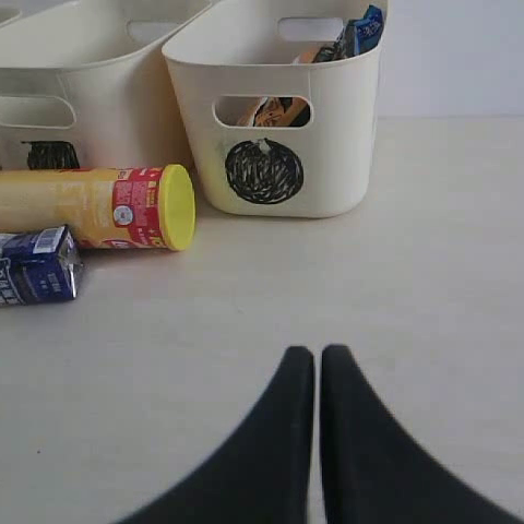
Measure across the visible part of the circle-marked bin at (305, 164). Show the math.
True size ≈ 16.1 cm
Opposite edges: (180, 109), (374, 109)
Size in the image = 374 − 180 = 194 px
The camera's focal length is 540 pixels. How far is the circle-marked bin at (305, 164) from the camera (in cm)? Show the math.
Distance = focal length × true size / size in the image = 540 × 16.1 / 194 = 44.8 cm
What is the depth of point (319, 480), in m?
0.105
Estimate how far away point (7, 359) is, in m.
0.366
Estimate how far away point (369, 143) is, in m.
0.480
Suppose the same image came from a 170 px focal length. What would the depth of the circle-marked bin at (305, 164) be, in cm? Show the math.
Distance = focal length × true size / size in the image = 170 × 16.1 / 194 = 14.1 cm
